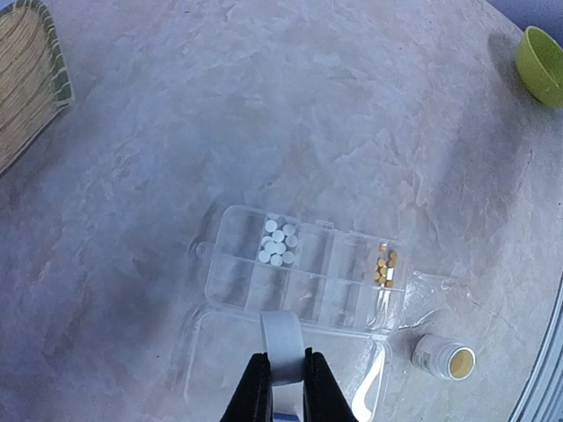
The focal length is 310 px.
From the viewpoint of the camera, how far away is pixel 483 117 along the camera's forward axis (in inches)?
10.22

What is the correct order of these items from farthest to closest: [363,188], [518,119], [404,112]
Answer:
[518,119] → [404,112] → [363,188]

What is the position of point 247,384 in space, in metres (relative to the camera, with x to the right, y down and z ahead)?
(-0.009, 0.046, 0.073)

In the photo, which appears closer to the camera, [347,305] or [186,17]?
[347,305]

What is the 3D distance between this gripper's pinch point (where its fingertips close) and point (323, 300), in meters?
0.112

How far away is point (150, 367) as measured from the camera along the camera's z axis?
0.586ft

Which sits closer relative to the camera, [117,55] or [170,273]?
[170,273]

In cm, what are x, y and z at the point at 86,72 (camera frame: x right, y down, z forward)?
(-17.3, -12.3, 21.8)

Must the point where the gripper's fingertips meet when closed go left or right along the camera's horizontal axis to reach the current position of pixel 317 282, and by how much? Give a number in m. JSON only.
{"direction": "right", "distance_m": 0.022}

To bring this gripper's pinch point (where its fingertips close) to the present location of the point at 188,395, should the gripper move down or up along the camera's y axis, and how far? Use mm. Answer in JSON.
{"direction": "down", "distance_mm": 73}

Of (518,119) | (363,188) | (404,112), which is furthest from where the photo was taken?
(518,119)

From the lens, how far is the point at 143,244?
19.6cm

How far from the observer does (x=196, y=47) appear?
235mm

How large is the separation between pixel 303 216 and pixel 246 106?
0.308 ft

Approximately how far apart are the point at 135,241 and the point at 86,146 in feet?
0.290

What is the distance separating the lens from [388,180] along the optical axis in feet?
0.750

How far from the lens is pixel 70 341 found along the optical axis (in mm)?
173

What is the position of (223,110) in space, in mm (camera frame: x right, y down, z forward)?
(-45, -77, 224)

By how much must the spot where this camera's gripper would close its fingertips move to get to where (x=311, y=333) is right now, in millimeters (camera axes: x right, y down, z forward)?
(18, 31, 103)

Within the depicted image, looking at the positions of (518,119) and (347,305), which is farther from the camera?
(518,119)

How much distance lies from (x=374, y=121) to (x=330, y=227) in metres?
0.096

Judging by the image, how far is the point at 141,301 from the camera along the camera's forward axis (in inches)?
7.39

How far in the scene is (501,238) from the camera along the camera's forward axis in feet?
0.764

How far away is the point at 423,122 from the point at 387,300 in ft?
0.505

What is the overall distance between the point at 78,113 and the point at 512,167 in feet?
1.323

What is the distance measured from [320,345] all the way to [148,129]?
0.199 meters

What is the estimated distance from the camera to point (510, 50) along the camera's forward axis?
0.300 meters
